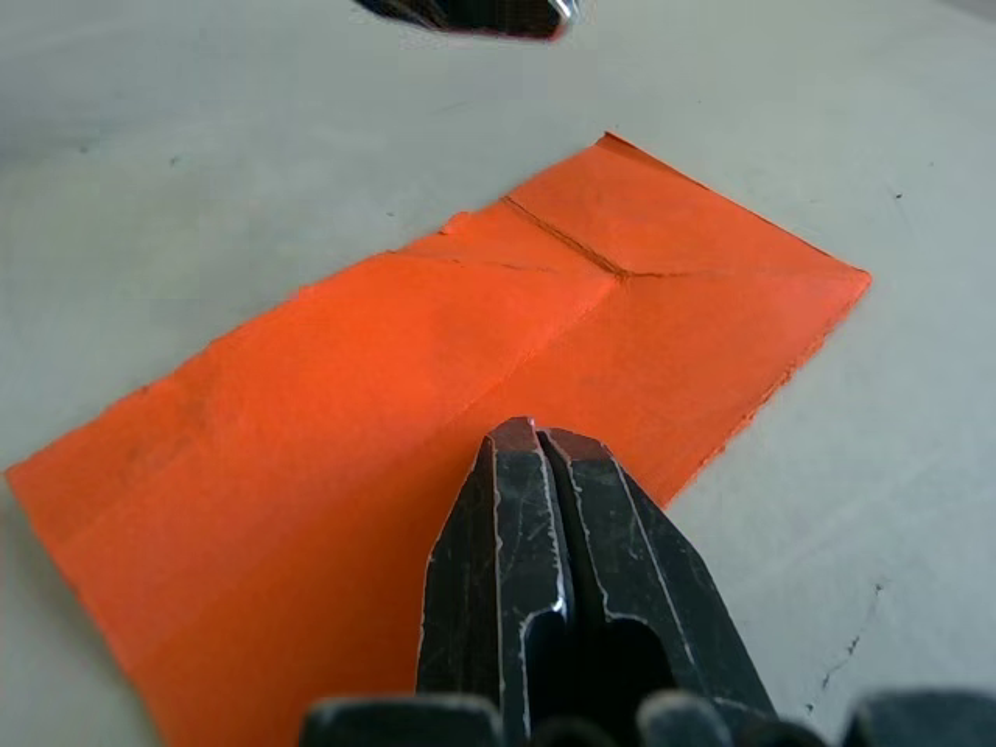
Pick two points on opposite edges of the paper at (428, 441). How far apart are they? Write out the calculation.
Actual size ≈ 15.3 cm
Edges: (109, 641), (774, 227)
Size in pixels = √((774 − 109)² + (641 − 227)²) = 783 px
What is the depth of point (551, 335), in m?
0.123
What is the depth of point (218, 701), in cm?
7.9
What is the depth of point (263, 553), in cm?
9.3
